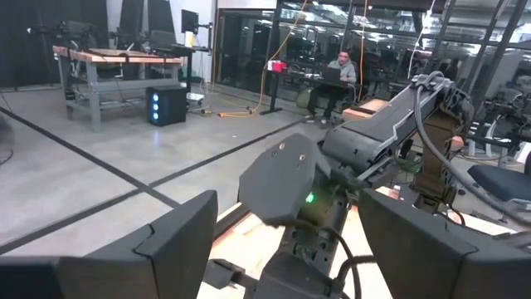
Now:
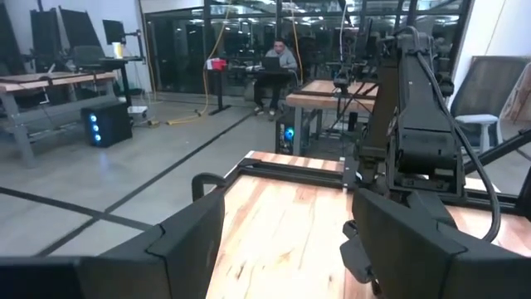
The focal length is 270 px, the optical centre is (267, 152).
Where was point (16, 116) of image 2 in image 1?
[94, 84]
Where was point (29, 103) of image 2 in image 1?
[106, 75]
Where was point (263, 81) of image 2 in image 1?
[319, 91]
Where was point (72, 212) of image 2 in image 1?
[122, 179]
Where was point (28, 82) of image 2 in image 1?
[110, 56]
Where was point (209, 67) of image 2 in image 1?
[269, 68]
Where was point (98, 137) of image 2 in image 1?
[156, 116]
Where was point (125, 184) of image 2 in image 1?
[171, 164]
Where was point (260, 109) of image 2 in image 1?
[310, 117]
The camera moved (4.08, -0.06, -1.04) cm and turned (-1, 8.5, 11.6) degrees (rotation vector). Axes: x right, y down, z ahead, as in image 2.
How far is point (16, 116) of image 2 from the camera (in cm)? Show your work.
Same point in image 1: (94, 84)
Lens distortion: small
With the camera's turn undone = (94, 84) rotated by (1, -8.5, -11.6) degrees = (18, 116)
Shift in x = 18 - 16 = 2 px, too small to triangulate
Depth by eye ~ 277.5 cm
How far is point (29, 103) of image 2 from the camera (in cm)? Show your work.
Same point in image 1: (106, 75)
Lens distortion: small
With the camera's turn undone = (106, 75) rotated by (1, -8.5, -11.6) degrees = (30, 103)
Shift in x = 30 - 29 = 1 px, too small to triangulate
Depth by eye ~ 300.4 cm
